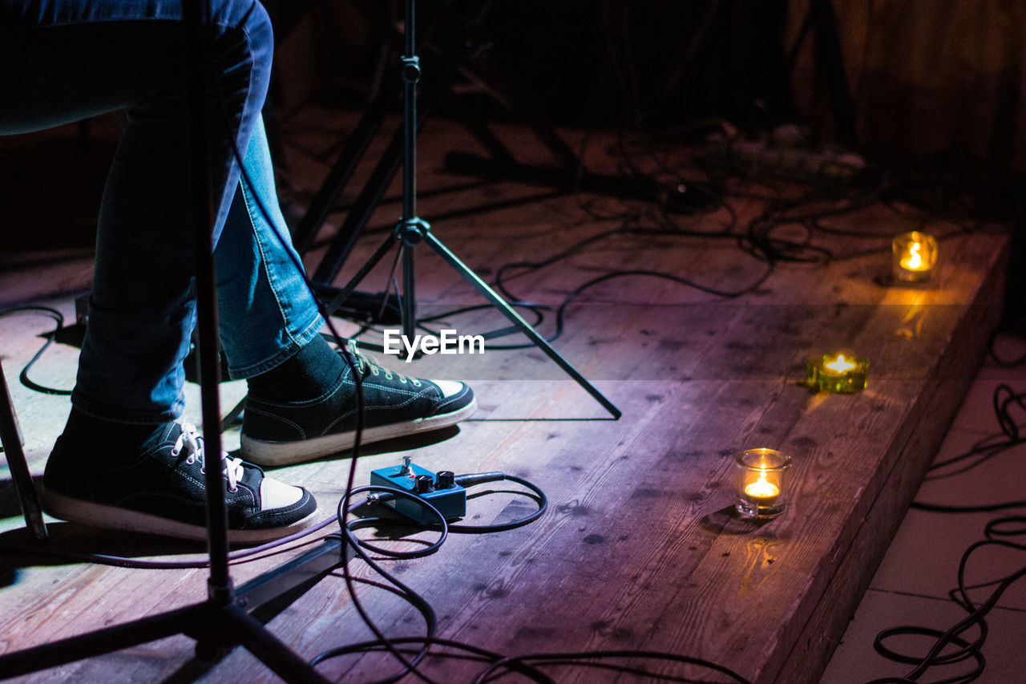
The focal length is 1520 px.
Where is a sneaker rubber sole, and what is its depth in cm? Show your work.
Position in the image: (154, 522)
Edge pixels: (43, 507), (312, 526)
Size in the image = sqrt((312 - 43)^2 + (526 - 507)^2) = 270 px
Real size: about 26.6 cm
Depth = focal length * real size / size in the image = 1520 * 26.6 / 270 = 149.7 cm
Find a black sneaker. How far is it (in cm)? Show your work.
Position in the image: (169, 491)
Edge pixels: (44, 476), (315, 507)
Size in the image = sqrt((315 - 44)^2 + (507 - 476)^2) = 273 px
Real size: about 26.9 cm
Depth = focal length * real size / size in the image = 1520 * 26.9 / 273 = 149.8 cm
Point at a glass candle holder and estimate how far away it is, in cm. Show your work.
Position in the image: (761, 482)
Edge pixels: (759, 516), (763, 449)
Size in the image = sqrt((763 - 759)^2 + (516 - 449)^2) = 67 px
Real size: about 7.1 cm
Depth = focal length * real size / size in the image = 1520 * 7.1 / 67 = 161.1 cm
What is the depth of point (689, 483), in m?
1.666
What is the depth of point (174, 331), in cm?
145.2
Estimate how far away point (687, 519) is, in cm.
159.2
